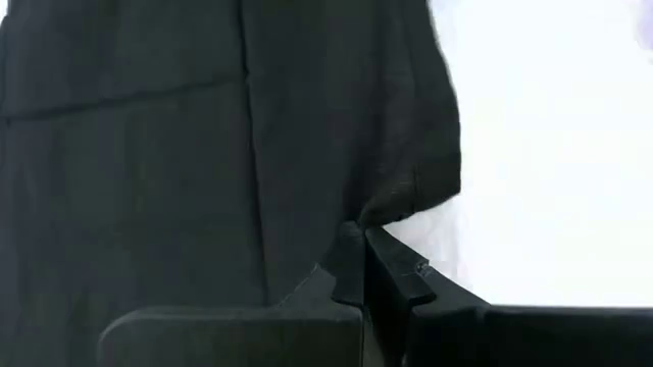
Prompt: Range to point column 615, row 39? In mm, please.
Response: 260 mm

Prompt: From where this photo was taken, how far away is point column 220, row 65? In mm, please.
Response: 244 mm

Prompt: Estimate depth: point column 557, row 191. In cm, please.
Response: 23.8 cm

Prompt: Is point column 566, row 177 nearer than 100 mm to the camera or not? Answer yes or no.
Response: No

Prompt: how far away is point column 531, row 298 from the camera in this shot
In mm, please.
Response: 226 mm

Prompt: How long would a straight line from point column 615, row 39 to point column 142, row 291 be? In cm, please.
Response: 40.8 cm

